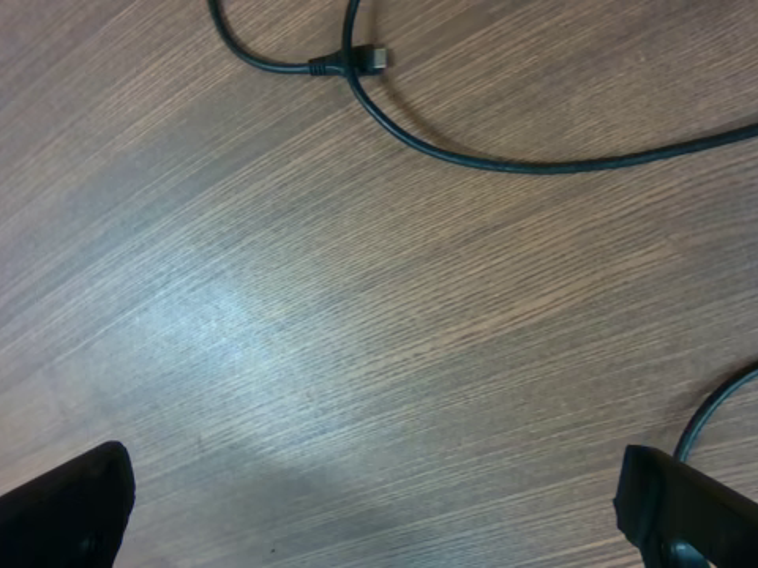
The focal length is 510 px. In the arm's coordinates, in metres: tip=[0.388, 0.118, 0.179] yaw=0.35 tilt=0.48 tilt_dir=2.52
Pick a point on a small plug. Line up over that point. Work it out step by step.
Small plug: pixel (327, 65)
Where the gripper would land: (483, 335)
Error right in the image ~ -0.086 m
Error up in the image ~ 0.149 m
Image right, in the arm's axes = (cos(yaw), sin(yaw)) = (cos(0.35), sin(0.35)) = (0.939, 0.343)
Image up, in the arm's axes = (-sin(yaw), cos(yaw)) = (-0.343, 0.939)
Move = error right * image right + error up * image up = -0.086 * (0.939, 0.343) + 0.149 * (-0.343, 0.939) = (-0.132, 0.110) m
New position = tip + move = (0.388, 0.118) + (-0.132, 0.110) = (0.256, 0.228) m
Length of the move = sqrt((-0.132)**2 + 0.110**2) = 0.172 m
Lined up before moving (within 0.02 m)? 0.172 >= 0.02, so no
